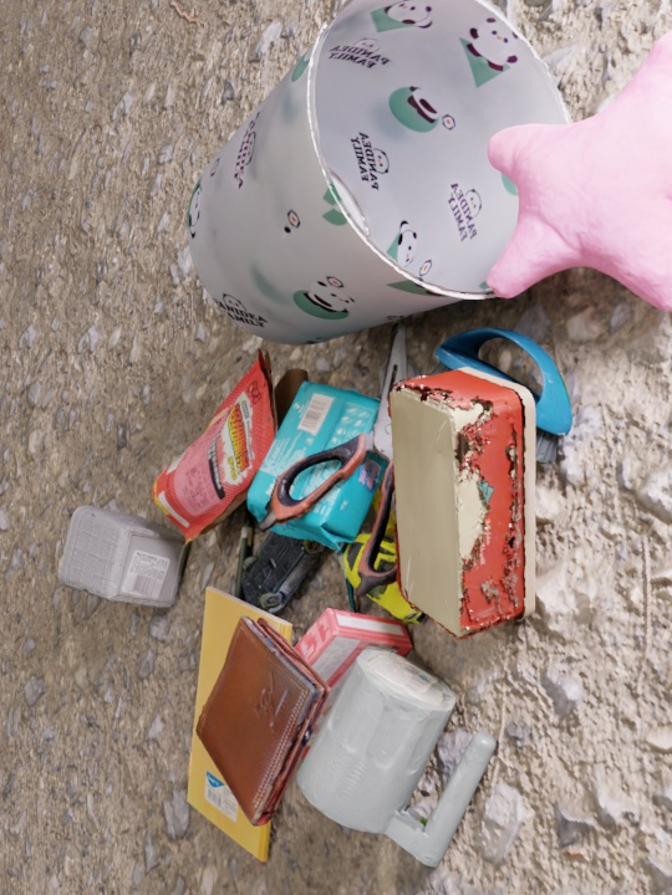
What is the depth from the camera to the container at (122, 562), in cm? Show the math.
Edge pixels: (65, 543), (182, 573)
Real span across the line of sight ≈ 12.7 cm
Apparent span = √((182 − 65)² + (573 − 543)²) = 121 px
Focal length ≈ 1140 px
Distance from the camera = focal length × real span ÷ apparent span = 1140 × 12.7 ÷ 121 = 119.7 cm
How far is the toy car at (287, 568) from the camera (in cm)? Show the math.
Edge pixels: (305, 540), (272, 613)
Real span across the line of sight ≈ 7.1 cm
Apparent span = √((305 − 272)² + (613 − 540)²) = 80 px
Distance from the camera = focal length × real span ÷ apparent span = 1140 × 7.1 ÷ 80 = 101.2 cm
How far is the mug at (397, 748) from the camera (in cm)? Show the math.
Edge pixels: (427, 671), (350, 829)
Real span across the line of sight ≈ 12.5 cm
Apparent span = √((427 − 350)² + (829 − 671)²) = 176 px
Distance from the camera = focal length × real span ÷ apparent span = 1140 × 12.5 ÷ 176 = 81.0 cm
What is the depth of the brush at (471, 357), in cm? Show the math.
Edge pixels: (439, 344), (555, 459)
Real span across the line of sight ≈ 11.7 cm
Apparent span = √((555 − 439)² + (459 − 344)²) = 163 px
Distance from the camera = focal length × real span ÷ apparent span = 1140 × 11.7 ÷ 163 = 81.8 cm
